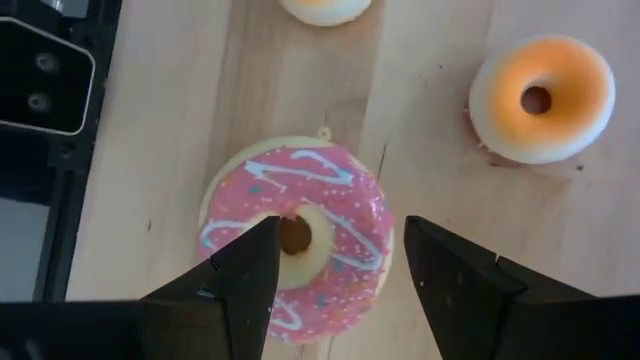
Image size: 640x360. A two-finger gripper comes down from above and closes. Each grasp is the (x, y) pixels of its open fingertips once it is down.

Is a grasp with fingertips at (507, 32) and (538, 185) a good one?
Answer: Yes

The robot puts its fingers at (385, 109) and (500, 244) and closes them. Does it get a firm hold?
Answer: No

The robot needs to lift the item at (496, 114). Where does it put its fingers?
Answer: [[480, 37], [574, 181]]

